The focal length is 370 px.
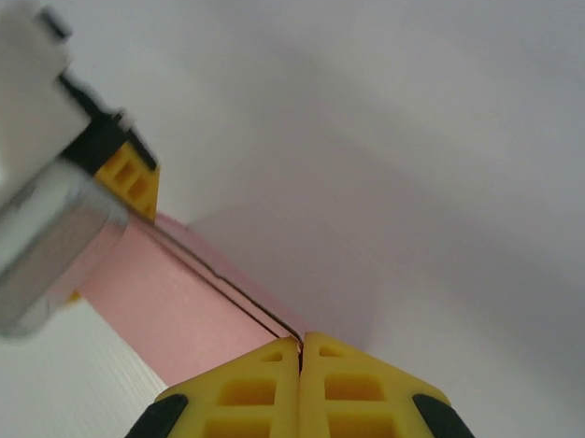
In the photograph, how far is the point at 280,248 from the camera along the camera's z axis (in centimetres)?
24.3

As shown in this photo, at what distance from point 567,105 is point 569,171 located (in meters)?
0.046

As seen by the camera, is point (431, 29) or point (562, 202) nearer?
point (562, 202)

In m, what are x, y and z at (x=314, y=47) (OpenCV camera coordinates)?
(0.018, -0.138, 0.292)

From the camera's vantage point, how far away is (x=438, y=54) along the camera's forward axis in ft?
0.848

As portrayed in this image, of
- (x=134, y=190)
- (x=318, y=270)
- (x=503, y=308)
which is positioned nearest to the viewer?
(x=134, y=190)

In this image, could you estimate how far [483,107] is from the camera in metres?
0.236

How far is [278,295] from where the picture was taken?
9.17 inches

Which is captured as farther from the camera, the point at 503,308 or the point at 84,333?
the point at 84,333

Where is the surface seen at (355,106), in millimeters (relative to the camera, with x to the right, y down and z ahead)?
(46, -81, 263)

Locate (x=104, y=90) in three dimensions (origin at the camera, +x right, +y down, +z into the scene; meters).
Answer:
(-0.178, -0.122, 0.343)

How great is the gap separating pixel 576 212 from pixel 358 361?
0.195m

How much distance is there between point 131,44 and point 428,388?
396 millimetres

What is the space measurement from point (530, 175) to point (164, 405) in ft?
0.759

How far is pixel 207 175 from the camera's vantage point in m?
0.278

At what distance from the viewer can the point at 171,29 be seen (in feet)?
1.135

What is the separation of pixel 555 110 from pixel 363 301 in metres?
0.168

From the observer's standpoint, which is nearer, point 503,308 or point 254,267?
point 503,308

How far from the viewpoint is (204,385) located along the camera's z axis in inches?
2.68

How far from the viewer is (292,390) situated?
66 millimetres

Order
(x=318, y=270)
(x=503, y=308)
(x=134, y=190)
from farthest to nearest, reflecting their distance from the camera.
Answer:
(x=318, y=270)
(x=503, y=308)
(x=134, y=190)

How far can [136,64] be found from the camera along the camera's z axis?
342 mm

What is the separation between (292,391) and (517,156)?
0.716ft
